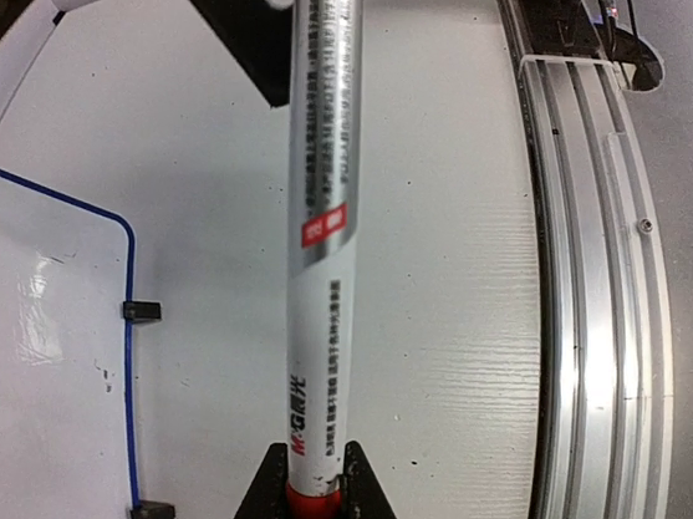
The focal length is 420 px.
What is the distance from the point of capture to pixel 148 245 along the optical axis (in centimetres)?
33.9

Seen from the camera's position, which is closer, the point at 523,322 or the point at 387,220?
the point at 523,322

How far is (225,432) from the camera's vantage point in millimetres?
275

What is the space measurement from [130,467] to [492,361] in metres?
0.26

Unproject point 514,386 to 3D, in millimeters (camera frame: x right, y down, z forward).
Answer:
(111, 84, 256)

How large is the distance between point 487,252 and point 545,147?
100 mm

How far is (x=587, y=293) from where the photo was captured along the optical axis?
0.845ft

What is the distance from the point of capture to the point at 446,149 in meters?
0.33

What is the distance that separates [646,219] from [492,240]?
0.404 ft

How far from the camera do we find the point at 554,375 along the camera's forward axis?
0.25 metres

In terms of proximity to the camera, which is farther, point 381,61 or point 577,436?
point 381,61

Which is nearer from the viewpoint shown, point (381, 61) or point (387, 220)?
point (387, 220)

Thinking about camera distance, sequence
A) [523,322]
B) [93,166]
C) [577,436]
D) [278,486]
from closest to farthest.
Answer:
[278,486]
[577,436]
[523,322]
[93,166]

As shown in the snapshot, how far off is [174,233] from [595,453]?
35.9cm

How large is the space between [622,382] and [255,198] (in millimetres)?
307

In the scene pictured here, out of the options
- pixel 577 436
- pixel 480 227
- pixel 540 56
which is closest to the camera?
pixel 577 436

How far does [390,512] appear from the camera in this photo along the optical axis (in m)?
0.07

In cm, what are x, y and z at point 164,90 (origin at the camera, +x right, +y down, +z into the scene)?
(-19.8, -18.5, 40.9)

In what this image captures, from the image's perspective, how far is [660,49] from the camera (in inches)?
12.38

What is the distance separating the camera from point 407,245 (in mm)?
303

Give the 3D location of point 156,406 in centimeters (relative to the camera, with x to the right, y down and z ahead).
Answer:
(-14.4, 11.4, 28.8)

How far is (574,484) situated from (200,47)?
539 millimetres

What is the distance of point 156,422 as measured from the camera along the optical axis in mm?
283
